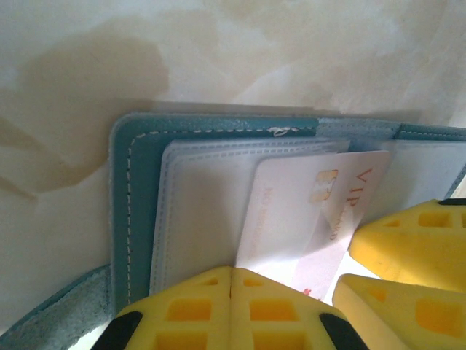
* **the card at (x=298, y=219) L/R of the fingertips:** right
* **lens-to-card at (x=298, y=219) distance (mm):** 95
